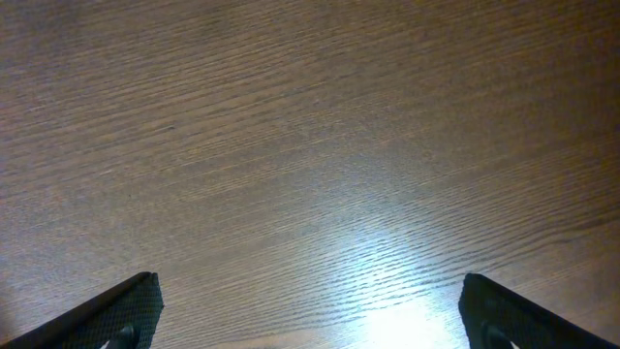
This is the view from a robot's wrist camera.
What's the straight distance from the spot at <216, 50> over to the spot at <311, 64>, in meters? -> around 0.060 m
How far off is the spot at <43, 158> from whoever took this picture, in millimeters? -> around 193 mm
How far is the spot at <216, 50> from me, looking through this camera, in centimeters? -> around 19.5 cm
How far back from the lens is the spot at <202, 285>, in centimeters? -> around 22.8 cm
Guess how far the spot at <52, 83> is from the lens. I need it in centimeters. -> around 18.5 cm
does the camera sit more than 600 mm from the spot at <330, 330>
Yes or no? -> no
